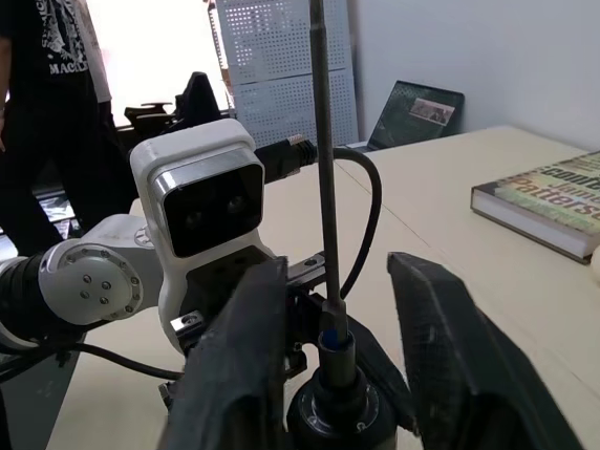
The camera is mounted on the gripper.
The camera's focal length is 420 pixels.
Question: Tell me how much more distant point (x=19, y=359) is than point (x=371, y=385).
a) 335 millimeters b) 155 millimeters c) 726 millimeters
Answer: b) 155 millimeters

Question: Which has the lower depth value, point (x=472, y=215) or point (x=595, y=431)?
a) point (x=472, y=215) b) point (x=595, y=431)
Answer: b) point (x=595, y=431)

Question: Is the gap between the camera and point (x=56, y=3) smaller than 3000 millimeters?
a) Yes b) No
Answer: a) Yes

